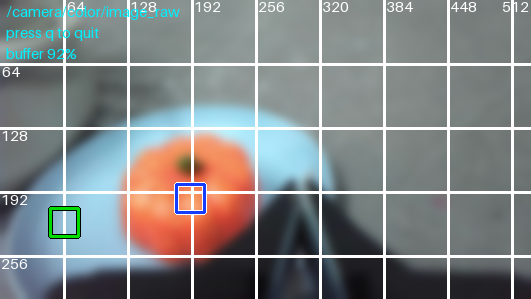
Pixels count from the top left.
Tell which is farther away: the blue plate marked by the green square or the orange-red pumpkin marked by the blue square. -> the blue plate
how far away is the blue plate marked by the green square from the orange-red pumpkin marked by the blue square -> Around 11.5 centimetres, point to point.
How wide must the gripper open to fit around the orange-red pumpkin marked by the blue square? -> It's about 7.6 centimetres across.
